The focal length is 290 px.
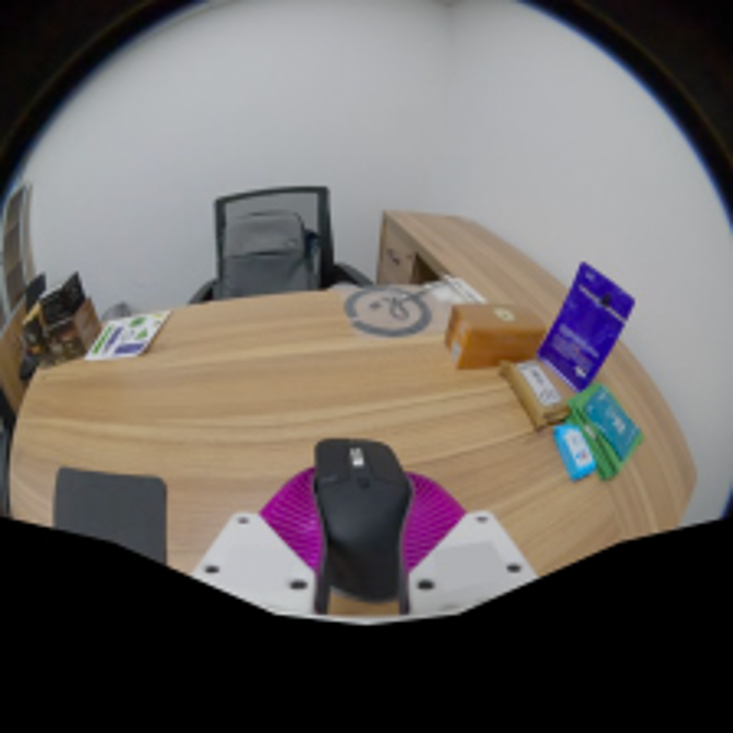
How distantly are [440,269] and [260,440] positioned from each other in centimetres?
65.3

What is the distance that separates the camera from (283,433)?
1.043 feet

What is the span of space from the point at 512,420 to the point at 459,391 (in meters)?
0.09

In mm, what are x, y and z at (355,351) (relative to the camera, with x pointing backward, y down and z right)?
(-435, -21, -18)

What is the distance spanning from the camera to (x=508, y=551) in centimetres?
7.1

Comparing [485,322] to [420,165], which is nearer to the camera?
[485,322]

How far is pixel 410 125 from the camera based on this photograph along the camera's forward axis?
1.14m

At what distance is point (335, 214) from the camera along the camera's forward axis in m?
1.44

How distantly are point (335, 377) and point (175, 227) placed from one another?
157.4 centimetres

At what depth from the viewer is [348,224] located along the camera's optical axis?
1494 mm

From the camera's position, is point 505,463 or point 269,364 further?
point 269,364

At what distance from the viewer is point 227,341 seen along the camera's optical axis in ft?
1.42

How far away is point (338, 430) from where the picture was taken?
0.33m

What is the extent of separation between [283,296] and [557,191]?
1.00 m

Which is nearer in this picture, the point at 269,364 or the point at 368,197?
the point at 269,364

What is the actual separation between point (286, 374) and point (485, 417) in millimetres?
279

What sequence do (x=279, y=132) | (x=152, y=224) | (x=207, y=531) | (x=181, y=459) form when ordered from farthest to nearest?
(x=152, y=224)
(x=279, y=132)
(x=181, y=459)
(x=207, y=531)

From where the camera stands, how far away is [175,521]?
21.4 centimetres

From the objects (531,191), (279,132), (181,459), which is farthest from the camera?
(279,132)

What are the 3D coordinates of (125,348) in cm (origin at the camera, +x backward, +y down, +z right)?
(-39.8, -3.2, -46.2)

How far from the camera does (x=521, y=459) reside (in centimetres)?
30.7

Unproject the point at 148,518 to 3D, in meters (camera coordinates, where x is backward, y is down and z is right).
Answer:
(-0.204, 0.167, -0.238)

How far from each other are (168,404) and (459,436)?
15.44 inches
